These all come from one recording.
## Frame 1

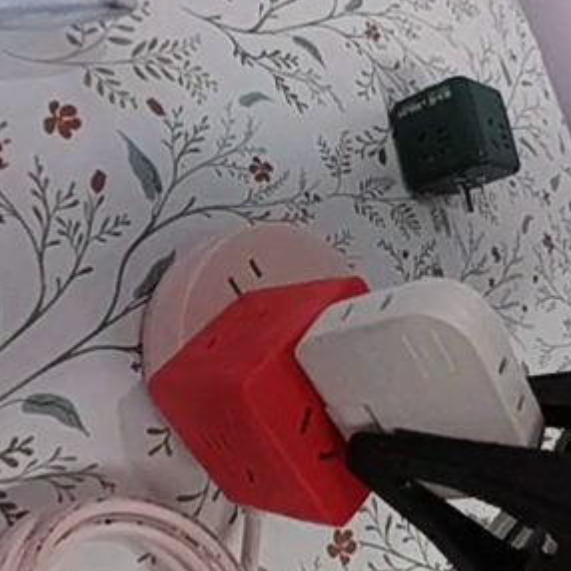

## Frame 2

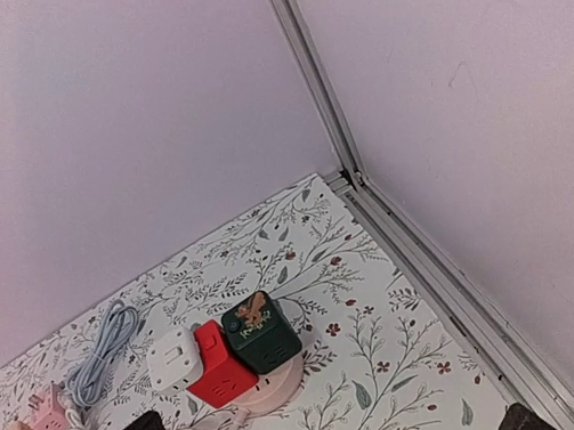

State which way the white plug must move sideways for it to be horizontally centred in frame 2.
right
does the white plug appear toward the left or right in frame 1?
right
